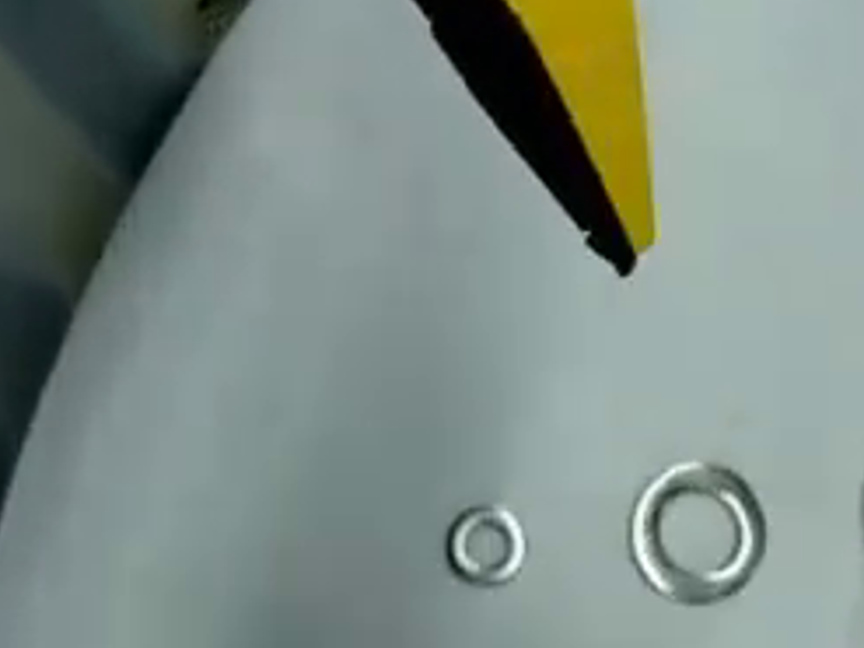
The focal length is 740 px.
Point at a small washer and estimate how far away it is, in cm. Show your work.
Pixel: (683, 583)
Endpoints: (697, 464), (697, 604)
Size in the image = 604 - 464 = 140 px
Actual size ~ 3.6 cm
Depth = focal length * actual size / size in the image = 740 * 3.6 / 140 = 19.0 cm
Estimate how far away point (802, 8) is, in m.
0.243
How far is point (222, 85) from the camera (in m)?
0.216
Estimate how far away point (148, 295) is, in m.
0.193
